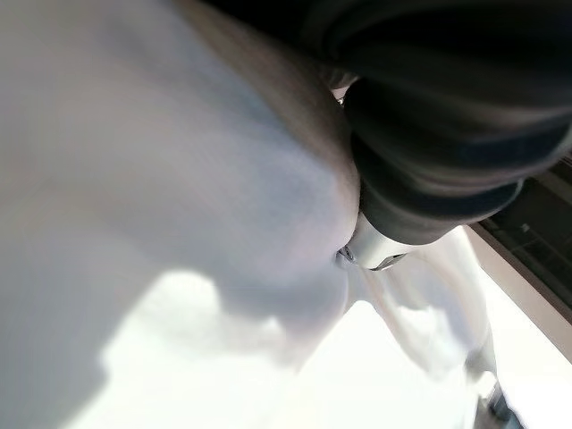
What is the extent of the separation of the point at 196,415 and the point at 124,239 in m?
0.062

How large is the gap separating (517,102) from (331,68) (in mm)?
45

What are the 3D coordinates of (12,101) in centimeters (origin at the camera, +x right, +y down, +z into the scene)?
(-6.6, -3.0, 6.5)

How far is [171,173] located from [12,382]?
66 mm

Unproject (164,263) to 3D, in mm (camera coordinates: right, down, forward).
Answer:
(-40, 10, 88)

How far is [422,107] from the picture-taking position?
6.1cm

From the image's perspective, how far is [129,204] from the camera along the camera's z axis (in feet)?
0.268

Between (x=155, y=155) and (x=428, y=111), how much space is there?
0.071m

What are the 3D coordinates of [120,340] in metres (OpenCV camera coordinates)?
(-0.052, 0.033, 0.085)

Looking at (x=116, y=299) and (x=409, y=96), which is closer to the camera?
(x=409, y=96)

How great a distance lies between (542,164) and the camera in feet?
0.202

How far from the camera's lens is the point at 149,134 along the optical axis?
77 millimetres

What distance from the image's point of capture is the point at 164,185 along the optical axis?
8.2 centimetres

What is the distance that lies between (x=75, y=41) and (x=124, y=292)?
0.067 metres

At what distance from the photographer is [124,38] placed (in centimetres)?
6.8

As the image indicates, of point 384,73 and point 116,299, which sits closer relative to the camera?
point 384,73

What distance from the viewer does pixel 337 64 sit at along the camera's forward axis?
0.220 feet

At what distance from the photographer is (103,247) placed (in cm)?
8.1

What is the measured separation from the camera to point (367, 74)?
6.3 centimetres

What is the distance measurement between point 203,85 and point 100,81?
0.082ft

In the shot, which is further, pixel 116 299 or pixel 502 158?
pixel 116 299
